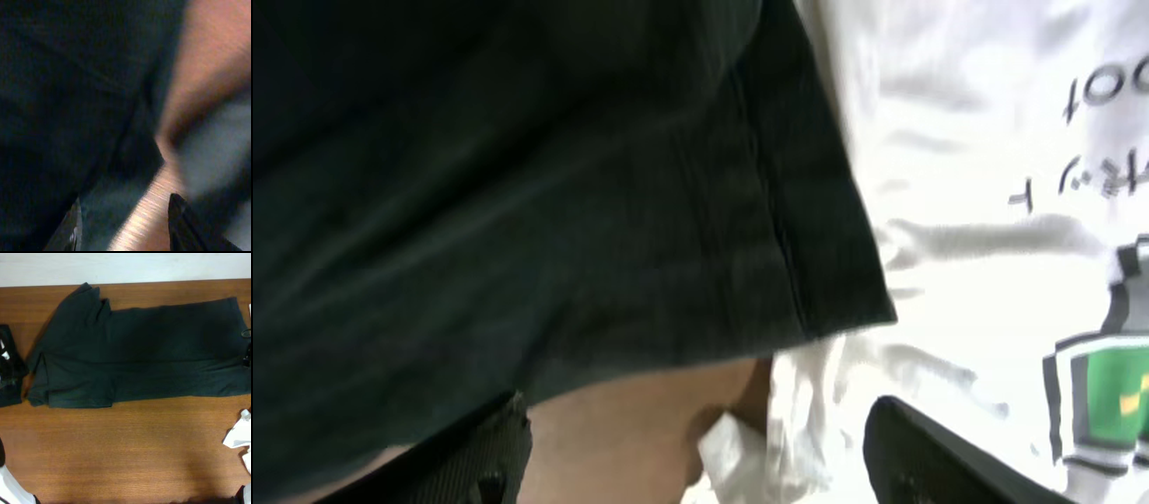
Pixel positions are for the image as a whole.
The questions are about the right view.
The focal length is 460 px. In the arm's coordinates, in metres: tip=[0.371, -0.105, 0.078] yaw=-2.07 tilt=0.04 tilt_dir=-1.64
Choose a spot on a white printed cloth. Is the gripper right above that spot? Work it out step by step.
White printed cloth: at (981, 252)
Where the gripper would land: (689, 255)
Offset right in the picture: about 0.109 m
Offset up in the picture: about 0.003 m
Picture right, in the arm's axes = (cos(yaw), sin(yaw)) = (cos(-2.07), sin(-2.07)) = (-0.479, -0.878)
Picture up, in the arm's axes = (-sin(yaw), cos(yaw)) = (0.878, -0.479)
Move = offset right * picture right + offset up * picture up = 0.109 * (-0.479, -0.878) + 0.003 * (0.878, -0.479) = (-0.050, -0.097) m
Target = tip + move = (0.371, -0.105) + (-0.050, -0.097) = (0.321, -0.202) m
Length of the move = sqrt((-0.050)^2 + (-0.097)^2) = 0.109 m
Lined up (within 0.02 m)? 0.109 >= 0.02, so no
